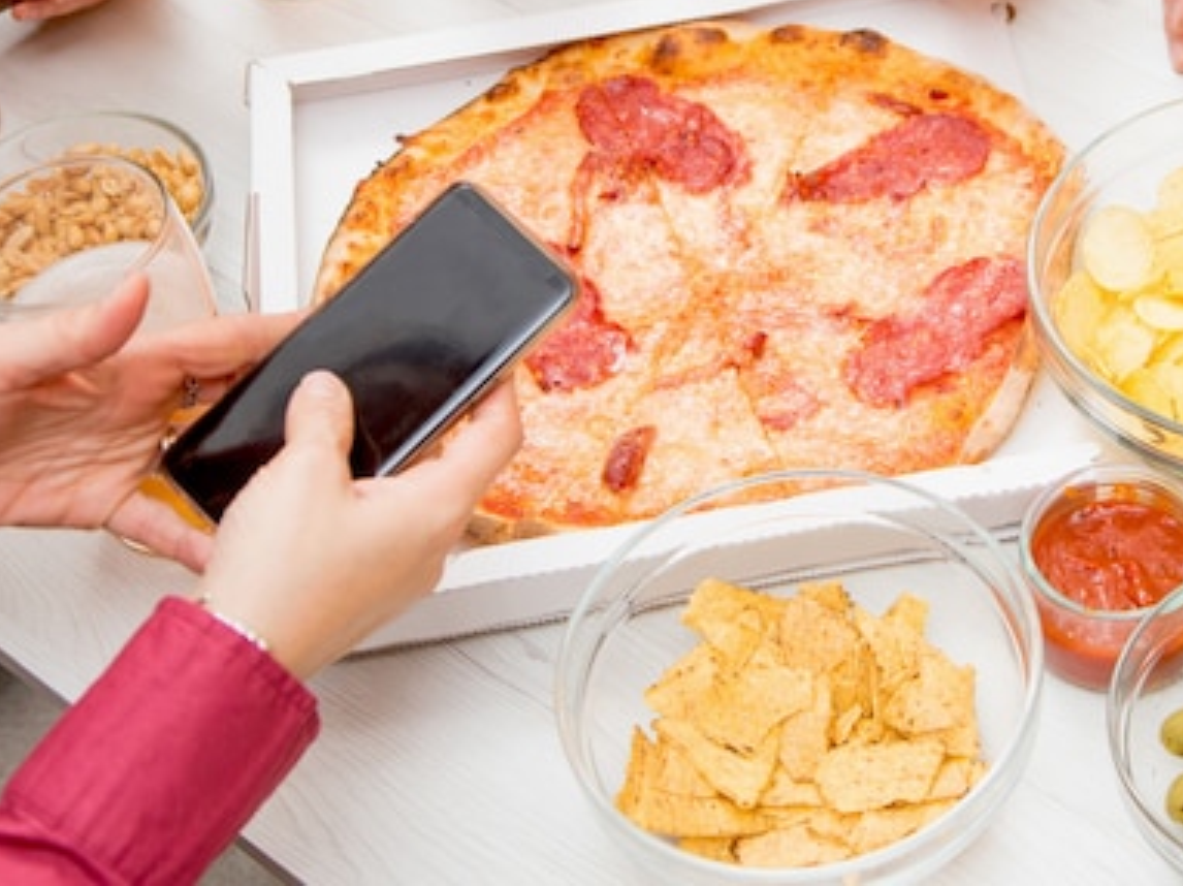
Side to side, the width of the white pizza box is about 0.366 m.
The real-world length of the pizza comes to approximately 0.289 m.
